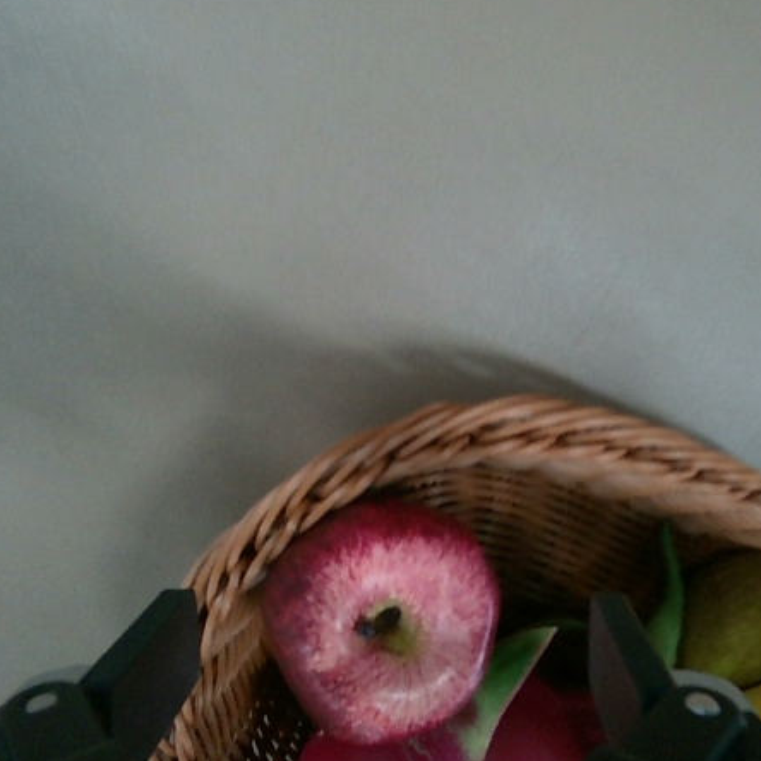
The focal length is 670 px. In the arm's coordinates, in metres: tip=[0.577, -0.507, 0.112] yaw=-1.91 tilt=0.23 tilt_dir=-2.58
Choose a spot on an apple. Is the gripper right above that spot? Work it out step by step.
Apple: at (383, 595)
Going straight down, the gripper lands at: (383, 579)
Gap right in the image ≈ -0.001 m
Gap up in the image ≈ -0.004 m
Image right, in the arm's axes = (cos(yaw), sin(yaw)) = (cos(-1.91), sin(-1.91)) = (-0.333, -0.943)
Image up, in the arm's axes = (-sin(yaw), cos(yaw)) = (0.943, -0.333)
Move = gap right × image right + gap up × image up = -0.001 × (-0.333, -0.943) + (-0.004) × (0.943, -0.333) = (-0.003, 0.002) m
Goal = tip + move = (0.577, -0.507) + (-0.003, 0.002) = (0.574, -0.505) m
Distance to move = √((-0.003)² + 0.002²) = 0.004 m
Lined up (within 0.02 m)? 0.004 < 0.02, so yes
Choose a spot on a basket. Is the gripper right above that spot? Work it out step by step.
Basket: at (564, 487)
Going straight down, the gripper lands at: (383, 579)
Gap right in the image ≈ 0.086 m
Gap up in the image ≈ -0.012 m (as if seen from straight overhead; perspective puts the point's pixel above the landing spot)
Image right, in the arm's axes = (cos(yaw), sin(yaw)) = (cos(-1.91), sin(-1.91)) = (-0.333, -0.943)
Image up, in the arm's axes = (-sin(yaw), cos(yaw)) = (0.943, -0.333)
Move = gap right × image right + gap up × image up = 0.086 × (-0.333, -0.943) + (-0.012) × (0.943, -0.333) = (-0.040, -0.077) m
Goal = tip + move = (0.577, -0.507) + (-0.040, -0.077) = (0.537, -0.584) m
Distance to move = √((-0.040)² + (-0.077)²) = 0.087 m
Lined up (within 0.02 m)? 0.087 ≥ 0.02, so no
